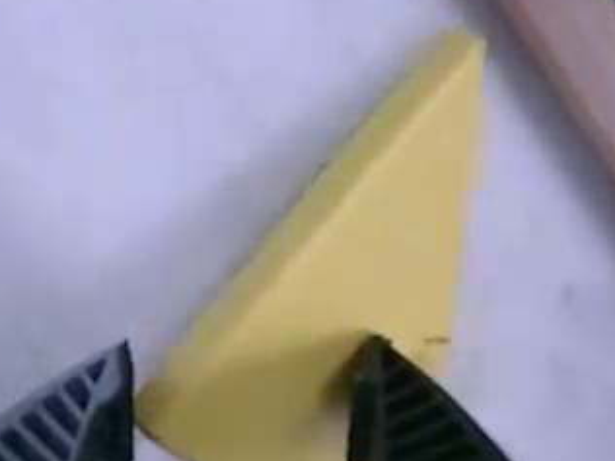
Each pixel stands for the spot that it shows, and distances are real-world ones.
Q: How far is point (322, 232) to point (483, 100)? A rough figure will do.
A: 3 centimeters
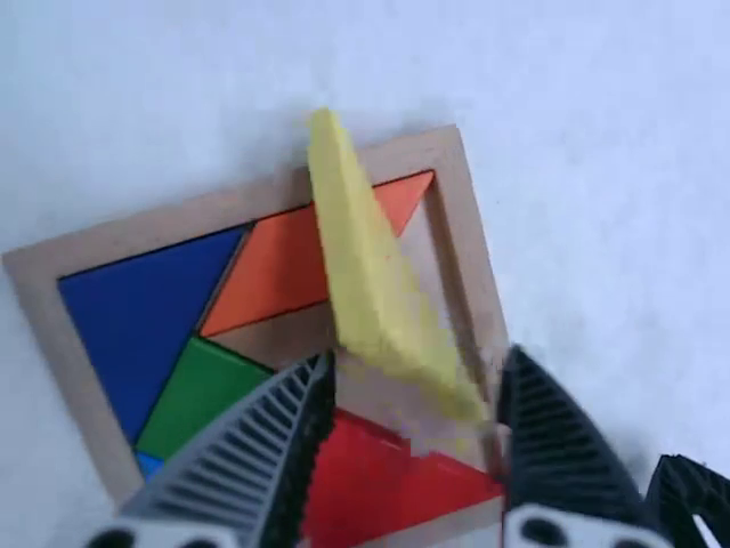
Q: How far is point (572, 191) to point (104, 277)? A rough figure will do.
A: 14 centimeters
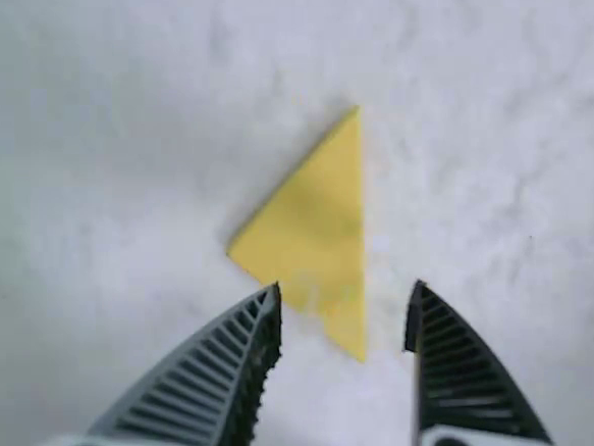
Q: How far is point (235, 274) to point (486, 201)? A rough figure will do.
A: 10 centimeters
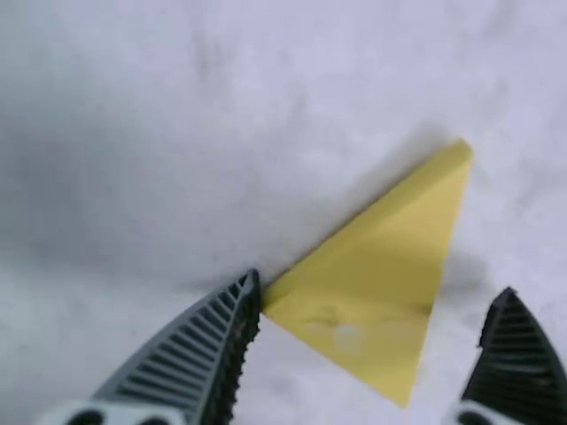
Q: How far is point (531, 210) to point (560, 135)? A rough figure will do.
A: 2 centimeters
